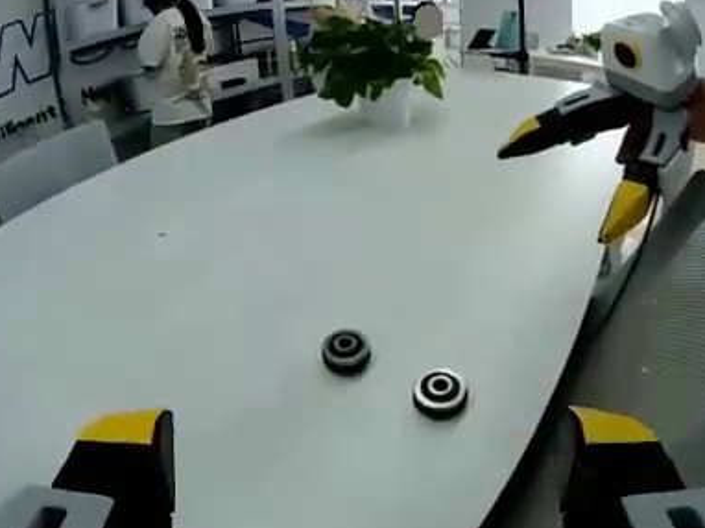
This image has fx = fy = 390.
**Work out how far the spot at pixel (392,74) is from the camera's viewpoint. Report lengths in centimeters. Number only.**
84.9

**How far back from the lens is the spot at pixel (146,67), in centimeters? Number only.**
149.4

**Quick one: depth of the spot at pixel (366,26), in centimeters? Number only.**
82.8

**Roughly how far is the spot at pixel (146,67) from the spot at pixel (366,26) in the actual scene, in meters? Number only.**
1.260

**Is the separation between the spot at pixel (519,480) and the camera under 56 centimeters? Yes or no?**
yes

